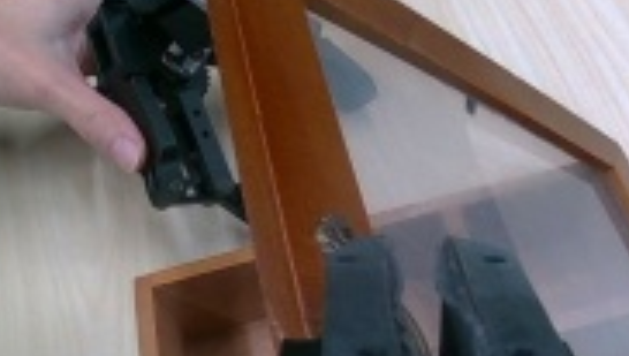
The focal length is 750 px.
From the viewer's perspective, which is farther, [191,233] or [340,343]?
[191,233]

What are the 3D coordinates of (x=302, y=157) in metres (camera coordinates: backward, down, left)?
(-0.164, -0.004, 0.002)

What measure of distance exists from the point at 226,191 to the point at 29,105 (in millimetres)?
94

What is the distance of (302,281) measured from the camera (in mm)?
121

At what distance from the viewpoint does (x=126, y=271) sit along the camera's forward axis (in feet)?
1.206

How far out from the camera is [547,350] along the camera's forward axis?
2.99 inches

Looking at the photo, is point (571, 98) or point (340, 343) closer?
point (340, 343)

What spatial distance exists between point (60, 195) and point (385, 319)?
0.349 metres

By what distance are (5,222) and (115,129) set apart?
4.55 inches

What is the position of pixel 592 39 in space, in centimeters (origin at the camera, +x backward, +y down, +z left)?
(-41.7, -7.6, -15.4)

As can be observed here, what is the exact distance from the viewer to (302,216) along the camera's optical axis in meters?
0.142

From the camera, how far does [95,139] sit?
32.8 cm

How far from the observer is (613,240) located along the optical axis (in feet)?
0.937

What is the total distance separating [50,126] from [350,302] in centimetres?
38.4

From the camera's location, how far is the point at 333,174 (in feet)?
0.554

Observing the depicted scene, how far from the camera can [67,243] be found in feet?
1.259

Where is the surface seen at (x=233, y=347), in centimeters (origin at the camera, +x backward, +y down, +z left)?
(-32.7, 7.5, 3.5)

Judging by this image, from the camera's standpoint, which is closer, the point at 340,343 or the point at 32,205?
the point at 340,343

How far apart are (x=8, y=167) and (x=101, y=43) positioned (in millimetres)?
123

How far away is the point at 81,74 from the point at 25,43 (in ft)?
0.084

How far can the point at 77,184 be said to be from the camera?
40.6 cm
